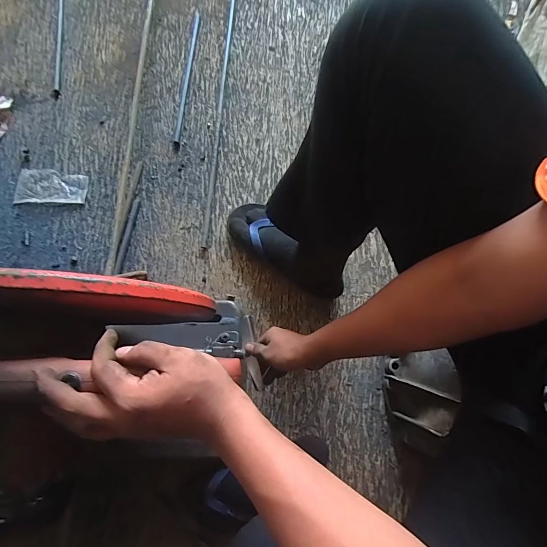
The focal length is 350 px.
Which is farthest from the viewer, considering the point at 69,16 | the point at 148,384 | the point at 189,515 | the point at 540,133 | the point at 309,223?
the point at 69,16

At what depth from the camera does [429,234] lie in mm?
460

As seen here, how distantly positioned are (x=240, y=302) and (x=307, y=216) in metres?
0.264

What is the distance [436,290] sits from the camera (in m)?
0.320

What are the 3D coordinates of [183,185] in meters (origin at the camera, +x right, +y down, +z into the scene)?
(-0.188, -0.185, 0.734)

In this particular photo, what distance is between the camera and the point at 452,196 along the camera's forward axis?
1.331ft

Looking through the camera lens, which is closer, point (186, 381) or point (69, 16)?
point (186, 381)

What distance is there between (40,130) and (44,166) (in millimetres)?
88

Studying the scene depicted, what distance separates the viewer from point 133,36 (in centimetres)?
81.6

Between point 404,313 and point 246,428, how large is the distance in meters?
0.190

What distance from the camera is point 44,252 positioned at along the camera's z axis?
0.701m

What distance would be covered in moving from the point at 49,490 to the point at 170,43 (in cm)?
88.1

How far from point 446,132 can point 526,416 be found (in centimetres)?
28.5

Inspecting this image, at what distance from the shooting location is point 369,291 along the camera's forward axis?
0.680 meters

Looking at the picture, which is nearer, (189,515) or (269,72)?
(189,515)

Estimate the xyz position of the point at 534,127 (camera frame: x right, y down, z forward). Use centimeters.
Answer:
(24.2, -13.5, 32.0)

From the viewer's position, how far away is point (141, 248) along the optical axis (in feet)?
2.300

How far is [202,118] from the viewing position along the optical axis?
771 mm

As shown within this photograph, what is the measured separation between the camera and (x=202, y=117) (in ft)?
2.529

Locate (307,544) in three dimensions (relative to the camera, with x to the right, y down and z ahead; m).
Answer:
(0.021, 0.167, 0.212)

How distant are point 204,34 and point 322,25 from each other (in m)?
0.277

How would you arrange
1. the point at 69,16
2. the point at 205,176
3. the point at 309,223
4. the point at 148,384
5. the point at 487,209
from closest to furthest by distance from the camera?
the point at 148,384
the point at 487,209
the point at 309,223
the point at 205,176
the point at 69,16

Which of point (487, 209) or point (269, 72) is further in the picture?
point (269, 72)
